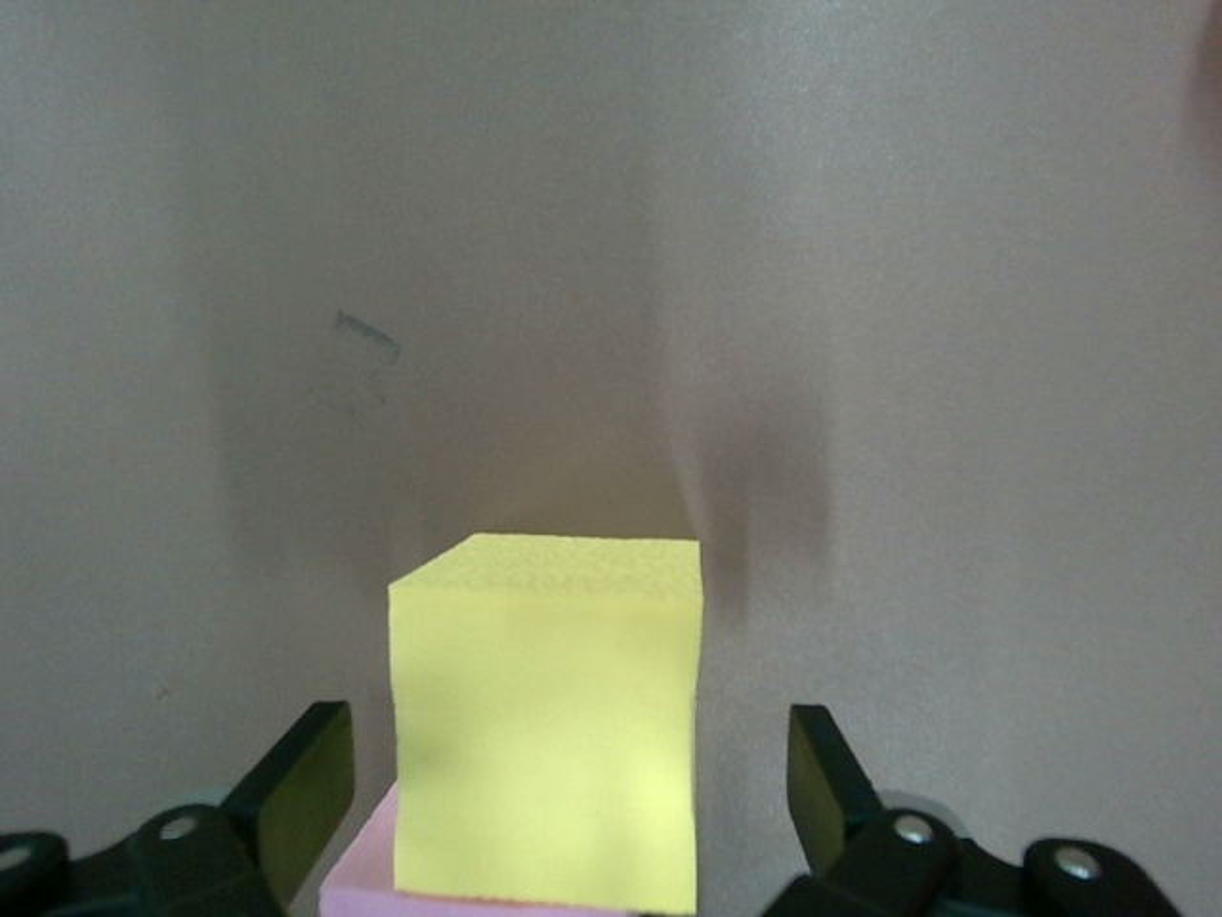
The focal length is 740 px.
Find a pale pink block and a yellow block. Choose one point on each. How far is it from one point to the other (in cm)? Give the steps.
Pale pink block: pixel (358, 889), depth ≈ 13.9 cm
Yellow block: pixel (545, 654), depth ≈ 13.0 cm
Offset across the image ≈ 6.0 cm
Depth offset = 13.9 − 13.0 = 0.9 cm
Straight-line distance = √(offset across the image² + depth offset²) = √(6.0² + 0.9²) = 6.1 cm
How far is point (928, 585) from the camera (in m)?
0.188
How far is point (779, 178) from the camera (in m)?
0.182
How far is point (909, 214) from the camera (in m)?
0.180
